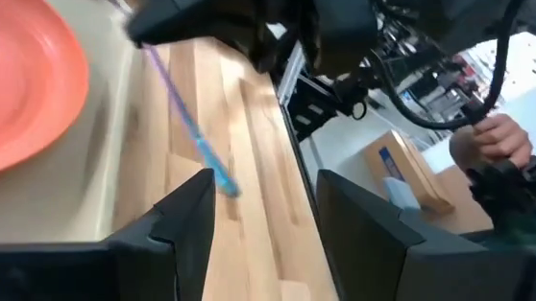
### How far apart are the jaw tips and the plate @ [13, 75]? Measure in centimeters. Format: JSON
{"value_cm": 26.3}

